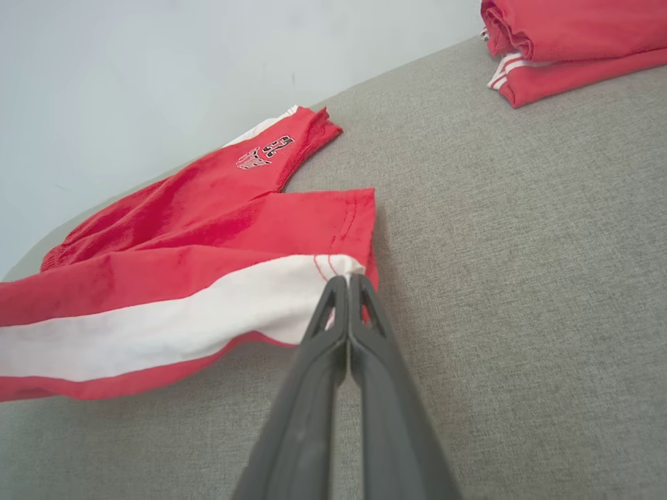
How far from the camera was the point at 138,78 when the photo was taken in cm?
62.3

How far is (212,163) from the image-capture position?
0.391m

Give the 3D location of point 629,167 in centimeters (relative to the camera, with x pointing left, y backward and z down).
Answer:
(-16.4, -17.6, -4.6)

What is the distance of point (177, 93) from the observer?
635 millimetres

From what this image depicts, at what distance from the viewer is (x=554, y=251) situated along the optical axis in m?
0.165

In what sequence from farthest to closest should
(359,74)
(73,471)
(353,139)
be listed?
1. (359,74)
2. (353,139)
3. (73,471)

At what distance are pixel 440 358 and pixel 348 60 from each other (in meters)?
0.552

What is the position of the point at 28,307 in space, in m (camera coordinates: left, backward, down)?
(0.180, -0.207, 0.034)

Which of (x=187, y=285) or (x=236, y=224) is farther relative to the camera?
(x=236, y=224)

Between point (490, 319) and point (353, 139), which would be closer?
point (490, 319)

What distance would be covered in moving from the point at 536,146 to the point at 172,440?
0.950 feet

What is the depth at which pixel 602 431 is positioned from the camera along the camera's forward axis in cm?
11.6

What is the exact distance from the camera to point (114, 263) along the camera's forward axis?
0.682 feet

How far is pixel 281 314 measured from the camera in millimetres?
151

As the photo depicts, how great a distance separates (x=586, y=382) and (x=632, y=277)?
55 millimetres

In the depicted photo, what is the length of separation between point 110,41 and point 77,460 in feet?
2.065

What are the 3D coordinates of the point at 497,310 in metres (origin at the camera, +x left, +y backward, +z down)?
(-0.081, -0.160, 0.029)

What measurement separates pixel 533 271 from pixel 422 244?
6.3 centimetres

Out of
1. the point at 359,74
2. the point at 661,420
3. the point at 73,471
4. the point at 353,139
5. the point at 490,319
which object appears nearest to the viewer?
the point at 661,420

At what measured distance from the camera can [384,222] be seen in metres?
0.227

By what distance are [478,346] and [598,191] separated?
0.111 metres

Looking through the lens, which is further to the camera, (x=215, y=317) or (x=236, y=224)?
(x=236, y=224)

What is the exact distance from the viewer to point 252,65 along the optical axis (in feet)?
1.951
